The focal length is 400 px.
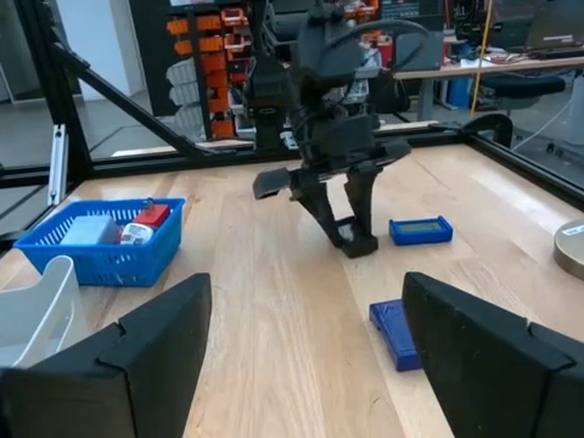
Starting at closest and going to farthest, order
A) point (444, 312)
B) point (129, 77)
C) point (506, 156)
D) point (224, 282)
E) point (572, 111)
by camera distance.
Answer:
point (444, 312) < point (224, 282) < point (506, 156) < point (572, 111) < point (129, 77)

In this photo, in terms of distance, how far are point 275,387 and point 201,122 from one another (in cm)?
263.0

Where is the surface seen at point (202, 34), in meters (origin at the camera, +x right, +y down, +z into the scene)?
(-0.570, -1.170, 2.454)

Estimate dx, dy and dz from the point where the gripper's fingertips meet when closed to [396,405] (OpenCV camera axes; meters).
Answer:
(0.064, 0.104, 0.151)

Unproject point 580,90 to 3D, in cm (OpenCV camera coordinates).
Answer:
(193.6, -86.3, 273.5)

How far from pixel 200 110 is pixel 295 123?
239.9 cm

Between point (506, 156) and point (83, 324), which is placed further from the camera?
point (506, 156)

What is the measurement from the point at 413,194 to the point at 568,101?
3055mm

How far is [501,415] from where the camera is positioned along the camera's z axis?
69 mm

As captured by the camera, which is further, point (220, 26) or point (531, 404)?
point (220, 26)

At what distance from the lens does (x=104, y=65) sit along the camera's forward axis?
4.664m

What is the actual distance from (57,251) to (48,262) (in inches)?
0.82

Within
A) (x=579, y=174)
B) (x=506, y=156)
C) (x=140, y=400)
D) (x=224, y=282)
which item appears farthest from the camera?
(x=579, y=174)

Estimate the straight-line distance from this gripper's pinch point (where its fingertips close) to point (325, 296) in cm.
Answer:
26.6

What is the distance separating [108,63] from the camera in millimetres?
4673

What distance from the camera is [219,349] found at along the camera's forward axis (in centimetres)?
31.4

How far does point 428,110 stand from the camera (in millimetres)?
2510

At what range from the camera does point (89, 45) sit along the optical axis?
456.4 cm

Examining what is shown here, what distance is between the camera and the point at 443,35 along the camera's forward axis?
211.7 cm

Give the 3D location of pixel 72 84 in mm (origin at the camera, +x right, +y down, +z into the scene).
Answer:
(-392, -240, 673)

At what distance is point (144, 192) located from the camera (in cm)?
63.9

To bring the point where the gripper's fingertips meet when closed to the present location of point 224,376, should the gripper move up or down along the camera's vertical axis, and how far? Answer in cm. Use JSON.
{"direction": "down", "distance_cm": 9.9}

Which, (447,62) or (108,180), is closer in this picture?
(108,180)

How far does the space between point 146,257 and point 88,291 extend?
85mm

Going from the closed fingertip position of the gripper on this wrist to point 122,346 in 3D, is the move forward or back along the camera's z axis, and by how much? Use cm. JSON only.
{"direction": "back", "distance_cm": 4.7}

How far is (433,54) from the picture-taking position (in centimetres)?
213.9

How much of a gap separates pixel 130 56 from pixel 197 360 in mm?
5527
